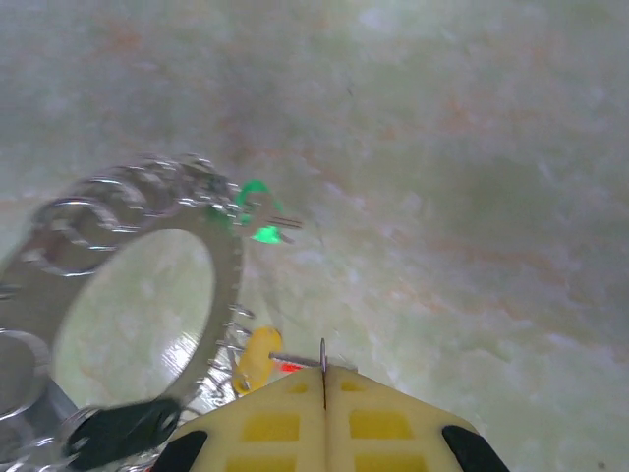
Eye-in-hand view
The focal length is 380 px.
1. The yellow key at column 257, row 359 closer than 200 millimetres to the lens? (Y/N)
N.
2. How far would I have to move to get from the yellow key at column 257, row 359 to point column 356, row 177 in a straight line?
151 millimetres.
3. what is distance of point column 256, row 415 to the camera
71 millimetres.
